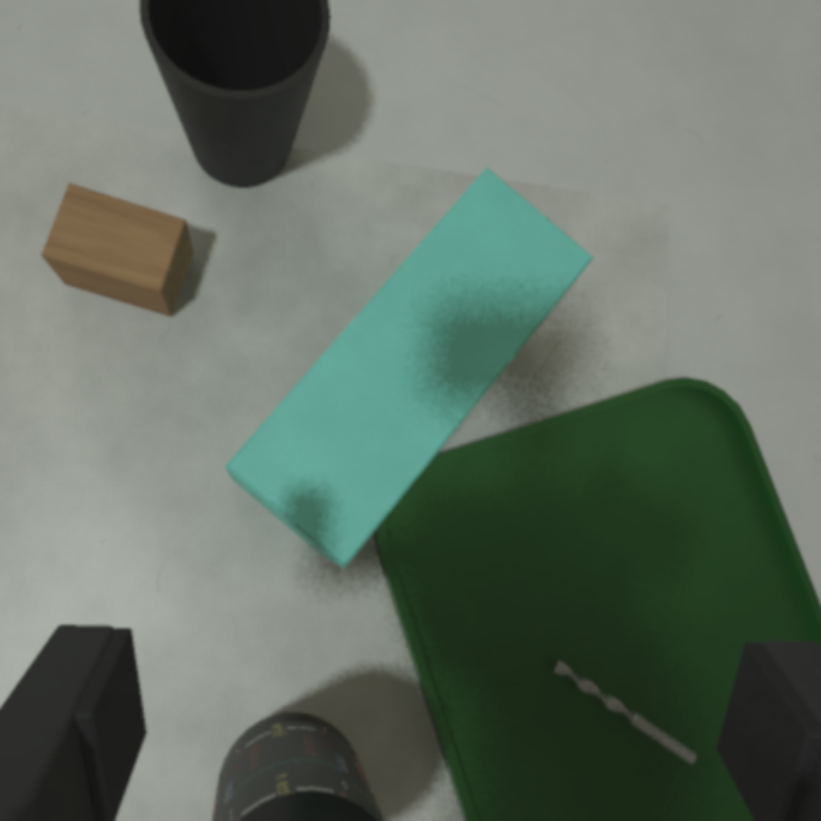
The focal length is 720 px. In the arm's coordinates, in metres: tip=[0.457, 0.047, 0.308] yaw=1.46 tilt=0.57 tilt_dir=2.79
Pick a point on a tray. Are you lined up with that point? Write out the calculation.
Tray: at (604, 589)
Going straight down, the gripper lands at: (317, 580)
Gap right in the picture ≈ 0.129 m
Gap up in the picture ≈ -0.002 m
Picture right, in the arm's axes = (cos(yaw), sin(yaw)) = (cos(1.46), sin(1.46)) = (0.111, 0.994)
Picture up, in the arm's axes = (-sin(yaw), cos(yaw)) = (-0.994, 0.111)
Move = gap right × picture right + gap up × picture up = 0.129 × (0.111, 0.994) + (-0.002) × (-0.994, 0.111) = (0.016, 0.128) m
Goal = tip + move = (0.457, 0.047) + (0.016, 0.128) = (0.473, 0.175) m
Length of the move = √(0.016² + 0.128²) = 0.129 m
Lined up (within 0.02 m)? 0.129 ≥ 0.02, so no
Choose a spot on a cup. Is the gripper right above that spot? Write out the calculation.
Cup: at (238, 60)
Going straight down, the gripper lands at: (317, 580)
Gap right in the picture ≈ -0.043 m
Gap up in the picture ≈ 0.226 m
Picture right, in the arm's axes = (cos(yaw), sin(yaw)) = (cos(1.46), sin(1.46)) = (0.111, 0.994)
Picture up, in the arm's axes = (-sin(yaw), cos(yaw)) = (-0.994, 0.111)
Move = gap right × picture right + gap up × picture up = -0.043 × (0.111, 0.994) + 0.226 × (-0.994, 0.111) = (-0.229, -0.018) m
Goal = tip + move = (0.457, 0.047) + (-0.229, -0.018) = (0.228, 0.029) m
Length of the move = √((-0.229)² + (-0.018)²) = 0.230 m
Lined up (within 0.02 m)? 0.230 ≥ 0.02, so no
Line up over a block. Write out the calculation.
Block: at (407, 370)
Going straight down, the gripper lands at: (317, 580)
Gap right in the picture ≈ 0.022 m
Gap up in the picture ≈ 0.078 m
Picture right, in the arm's axes = (cos(yaw), sin(yaw)) = (cos(1.46), sin(1.46)) = (0.111, 0.994)
Picture up, in the arm's axes = (-sin(yaw), cos(yaw)) = (-0.994, 0.111)
Move = gap right × picture right + gap up × picture up = 0.022 × (0.111, 0.994) + 0.078 × (-0.994, 0.111) = (-0.075, 0.031) m
Goal = tip + move = (0.457, 0.047) + (-0.075, 0.031) = (0.382, 0.078) m
Length of the move = √((-0.075)² + 0.031²) = 0.081 m
Lined up already (within 0.02 m)? 0.081 ≥ 0.02, so no
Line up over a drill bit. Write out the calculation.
Drill bit: at (631, 715)
Going straight down, the gripper lands at: (317, 580)
Gap right in the picture ≈ 0.138 m
Gap up in the picture ≈ -0.055 m
Picture right, in the arm's axes = (cos(yaw), sin(yaw)) = (cos(1.46), sin(1.46)) = (0.111, 0.994)
Picture up, in the arm's axes = (-sin(yaw), cos(yaw)) = (-0.994, 0.111)
Move = gap right × picture right + gap up × picture up = 0.138 × (0.111, 0.994) + (-0.055) × (-0.994, 0.111) = (0.070, 0.131) m
Goal = tip + move = (0.457, 0.047) + (0.070, 0.131) = (0.527, 0.178) m
Length of the move = √(0.070² + 0.131²) = 0.149 m
Lined up already (within 0.02 m)? 0.149 ≥ 0.02, so no
